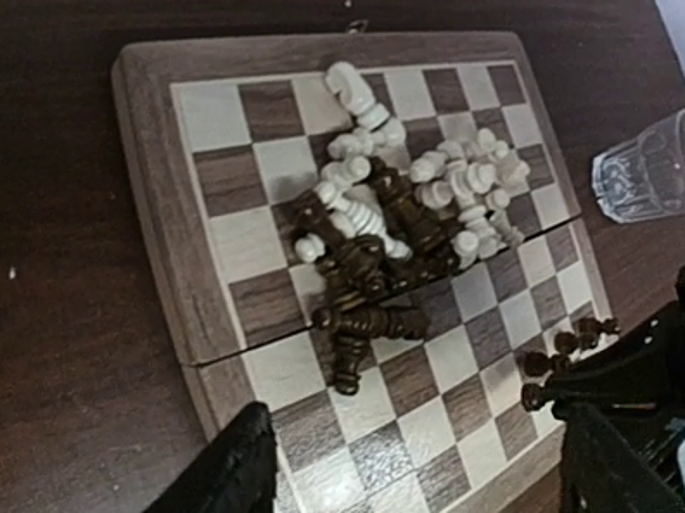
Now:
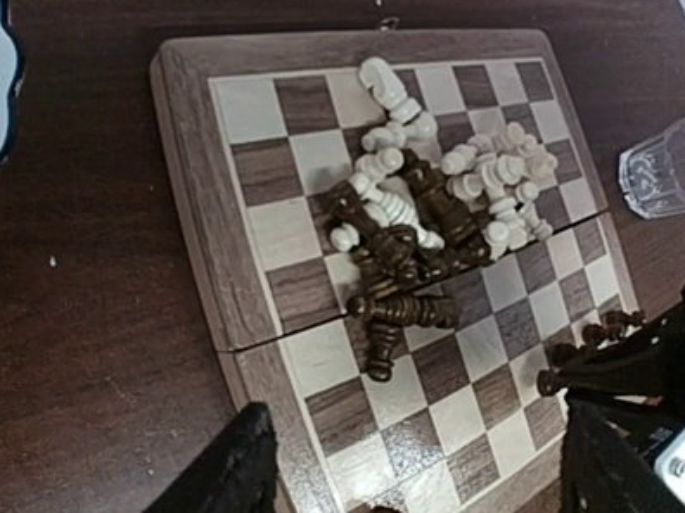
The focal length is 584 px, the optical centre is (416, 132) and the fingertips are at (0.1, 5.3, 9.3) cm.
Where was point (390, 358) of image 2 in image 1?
[357, 371]
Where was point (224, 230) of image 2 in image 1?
[185, 241]
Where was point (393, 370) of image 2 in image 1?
[360, 383]
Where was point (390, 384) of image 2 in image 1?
[357, 397]
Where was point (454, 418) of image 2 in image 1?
[423, 430]
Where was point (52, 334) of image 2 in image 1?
[13, 347]
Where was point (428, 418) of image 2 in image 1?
[396, 431]
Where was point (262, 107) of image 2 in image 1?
[225, 114]
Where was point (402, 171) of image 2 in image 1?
[369, 179]
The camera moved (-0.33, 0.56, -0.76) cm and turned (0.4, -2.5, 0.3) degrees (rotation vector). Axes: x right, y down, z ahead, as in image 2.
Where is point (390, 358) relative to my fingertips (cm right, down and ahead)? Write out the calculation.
In image 1: (357, 371)
Lens distortion: too large to triangulate
Estimated depth ≈ 26.6 cm
Right of the camera ≈ -1.2 cm
Down from the camera ≈ 10.8 cm
Offset = (right, down, depth) - fingertips = (-1.2, 10.8, 26.6) - (0.1, 5.3, 9.3) = (-1.3, 5.5, 17.3) cm
Between the fingers? no
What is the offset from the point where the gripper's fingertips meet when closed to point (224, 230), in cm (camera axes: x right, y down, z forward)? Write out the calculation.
In image 1: (185, 241)
Lens distortion: too large to triangulate
Estimated depth ≈ 23.9 cm
Right of the camera ≈ -8.2 cm
Down from the camera ≈ 4.2 cm
Offset = (right, down, depth) - fingertips = (-8.2, 4.2, 23.9) - (0.1, 5.3, 9.3) = (-8.3, -1.1, 14.6) cm
Between the fingers? no
